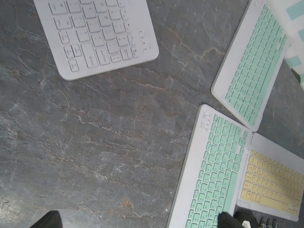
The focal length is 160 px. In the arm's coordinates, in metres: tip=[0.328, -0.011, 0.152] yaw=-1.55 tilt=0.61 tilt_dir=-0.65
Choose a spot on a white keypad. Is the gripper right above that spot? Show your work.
White keypad: pixel (96, 33)
Spot straight below the gripper: (97, 169)
Error right in the picture ≈ 0.000 m
Error up in the picture ≈ 0.173 m
Picture right, in the arm's axes = (cos(yaw), sin(yaw)) = (cos(-1.55), sin(-1.55)) = (0.021, -1.000)
Picture up, in the arm's axes = (-sin(yaw), cos(yaw)) = (1.000, 0.021)
Move = error right × picture right + error up × picture up = 0.000 × (0.021, -1.000) + 0.173 × (1.000, 0.021) = (0.173, 0.004) m
Goal = tip + move = (0.328, -0.011) + (0.173, 0.004) = (0.501, -0.007) m
Length of the move = √(0.173² + 0.004²) = 0.173 m
Lined up (within 0.02 m)? 0.173 ≥ 0.02, so no
